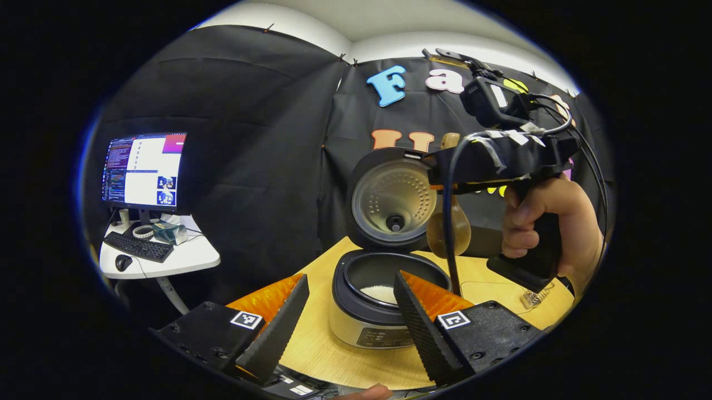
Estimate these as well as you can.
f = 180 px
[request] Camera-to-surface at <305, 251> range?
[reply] 39.8 inches.
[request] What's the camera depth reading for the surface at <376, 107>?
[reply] 36.0 inches.
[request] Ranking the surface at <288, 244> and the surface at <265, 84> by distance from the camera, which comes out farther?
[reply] The surface at <288, 244>.
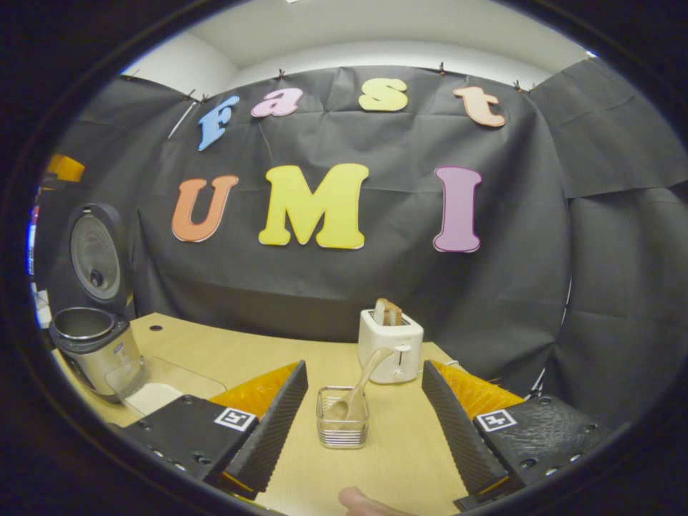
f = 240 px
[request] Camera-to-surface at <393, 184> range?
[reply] 27.2 inches.
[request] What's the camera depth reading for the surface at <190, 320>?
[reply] 31.5 inches.
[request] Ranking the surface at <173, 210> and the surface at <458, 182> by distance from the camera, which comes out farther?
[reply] The surface at <173, 210>.
